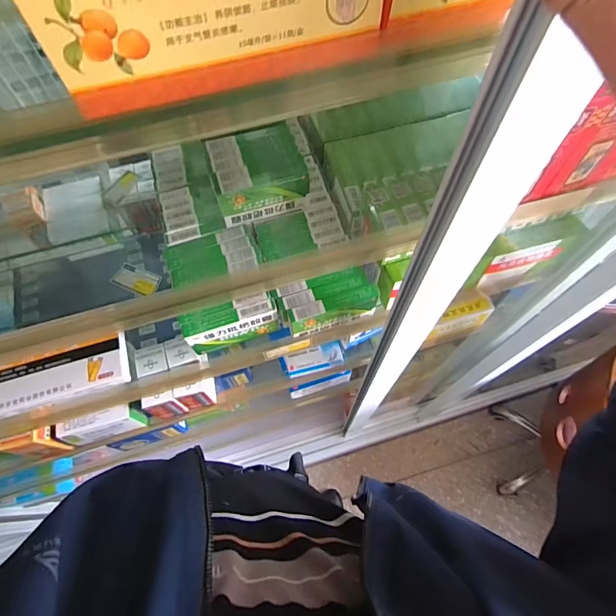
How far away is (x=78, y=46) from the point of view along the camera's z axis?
0.595ft

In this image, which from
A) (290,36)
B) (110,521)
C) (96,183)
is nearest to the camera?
(290,36)

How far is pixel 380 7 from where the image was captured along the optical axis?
20.5 cm

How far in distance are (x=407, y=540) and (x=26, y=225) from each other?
89.8 centimetres

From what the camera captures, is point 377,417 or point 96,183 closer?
point 96,183

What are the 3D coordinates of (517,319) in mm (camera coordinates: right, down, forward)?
(478, 27, 931)

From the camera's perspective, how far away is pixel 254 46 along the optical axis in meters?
0.202

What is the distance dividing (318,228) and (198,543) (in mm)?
441

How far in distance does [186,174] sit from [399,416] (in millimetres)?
1072

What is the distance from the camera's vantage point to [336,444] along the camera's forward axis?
4.592 ft

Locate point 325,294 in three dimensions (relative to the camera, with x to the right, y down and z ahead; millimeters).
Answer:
(24, -19, 544)

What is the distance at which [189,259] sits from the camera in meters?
0.563

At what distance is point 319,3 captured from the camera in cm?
19.3

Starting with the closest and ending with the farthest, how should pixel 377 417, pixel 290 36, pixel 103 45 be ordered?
pixel 103 45 < pixel 290 36 < pixel 377 417

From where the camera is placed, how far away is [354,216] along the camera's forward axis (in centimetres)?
58.2

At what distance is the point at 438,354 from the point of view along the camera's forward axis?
1059 millimetres

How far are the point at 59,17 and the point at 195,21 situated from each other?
5.5 centimetres

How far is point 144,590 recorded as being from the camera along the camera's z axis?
7.59 inches

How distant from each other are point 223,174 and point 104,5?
368 mm

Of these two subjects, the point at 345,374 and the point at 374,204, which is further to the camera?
the point at 345,374

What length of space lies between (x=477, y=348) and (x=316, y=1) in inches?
38.57

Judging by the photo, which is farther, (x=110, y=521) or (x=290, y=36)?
(x=110, y=521)

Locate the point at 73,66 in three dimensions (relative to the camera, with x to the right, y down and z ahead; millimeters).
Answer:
(-108, -111, 187)
